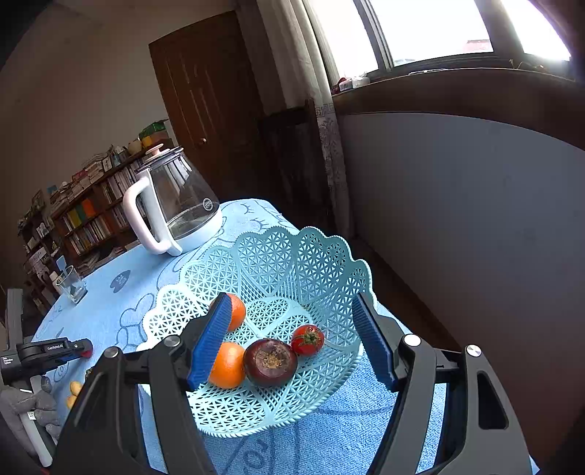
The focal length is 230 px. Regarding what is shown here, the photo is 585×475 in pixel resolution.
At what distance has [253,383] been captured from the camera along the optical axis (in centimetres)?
13.8

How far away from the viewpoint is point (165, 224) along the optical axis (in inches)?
14.00

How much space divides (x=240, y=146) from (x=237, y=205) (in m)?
1.492

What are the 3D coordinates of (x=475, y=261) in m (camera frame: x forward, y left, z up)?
(0.443, -0.491, -0.058)

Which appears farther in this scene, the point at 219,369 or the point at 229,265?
the point at 229,265

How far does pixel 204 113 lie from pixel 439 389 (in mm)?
2046

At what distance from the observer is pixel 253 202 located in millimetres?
517

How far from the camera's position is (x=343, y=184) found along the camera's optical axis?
3.592 ft

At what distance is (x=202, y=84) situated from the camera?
56.92 inches

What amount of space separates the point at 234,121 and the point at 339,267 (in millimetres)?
1852

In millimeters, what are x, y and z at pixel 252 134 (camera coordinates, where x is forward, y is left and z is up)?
(1741, 318, 889)

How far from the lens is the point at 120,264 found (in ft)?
1.439

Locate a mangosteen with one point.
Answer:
(270,361)

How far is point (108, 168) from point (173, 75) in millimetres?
972

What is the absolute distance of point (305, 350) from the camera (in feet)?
0.512

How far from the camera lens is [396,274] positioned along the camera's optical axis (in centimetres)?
99.3

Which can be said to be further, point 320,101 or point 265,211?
point 320,101

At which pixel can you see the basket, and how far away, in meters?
(322,263), 0.217 meters

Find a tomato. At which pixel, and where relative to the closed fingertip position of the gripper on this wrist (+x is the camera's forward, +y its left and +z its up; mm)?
[308, 339], offset (27, -13, -39)
